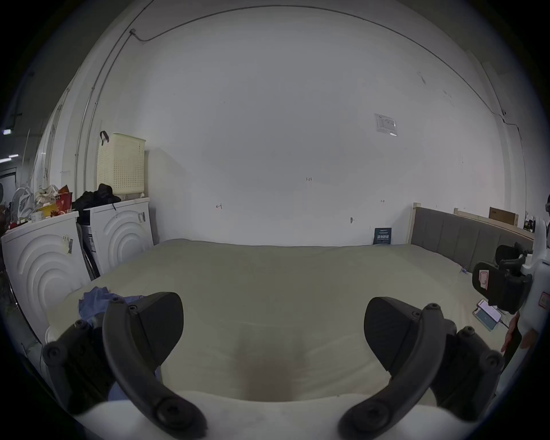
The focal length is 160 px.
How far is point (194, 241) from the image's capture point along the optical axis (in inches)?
45.30

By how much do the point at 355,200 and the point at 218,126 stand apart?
114.8cm

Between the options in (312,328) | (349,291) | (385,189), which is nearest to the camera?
(312,328)

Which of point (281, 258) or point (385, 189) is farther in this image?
point (385, 189)

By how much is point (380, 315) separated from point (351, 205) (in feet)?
3.841

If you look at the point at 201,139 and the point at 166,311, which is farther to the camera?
the point at 201,139

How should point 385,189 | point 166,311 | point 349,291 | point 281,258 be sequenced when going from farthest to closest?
point 385,189
point 281,258
point 349,291
point 166,311

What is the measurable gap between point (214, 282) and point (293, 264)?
1.332 feet

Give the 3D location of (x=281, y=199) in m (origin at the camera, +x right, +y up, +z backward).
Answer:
(0.044, 0.145, -1.116)

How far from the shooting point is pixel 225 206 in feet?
3.728

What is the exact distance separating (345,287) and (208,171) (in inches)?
44.25

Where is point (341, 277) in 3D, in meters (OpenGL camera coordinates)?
(0.302, -0.258, -0.677)

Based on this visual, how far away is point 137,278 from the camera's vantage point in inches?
21.58

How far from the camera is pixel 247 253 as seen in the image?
96.1 cm

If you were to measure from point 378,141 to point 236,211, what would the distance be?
4.022 feet

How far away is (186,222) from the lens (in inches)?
45.94

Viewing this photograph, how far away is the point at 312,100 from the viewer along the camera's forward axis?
96.3 cm

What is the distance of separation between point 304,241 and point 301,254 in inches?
8.55

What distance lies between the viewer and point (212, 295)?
21.08 inches

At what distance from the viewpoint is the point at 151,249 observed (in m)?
0.899

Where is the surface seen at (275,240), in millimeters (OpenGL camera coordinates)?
(0, -143, -1167)

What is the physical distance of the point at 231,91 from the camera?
0.956 meters
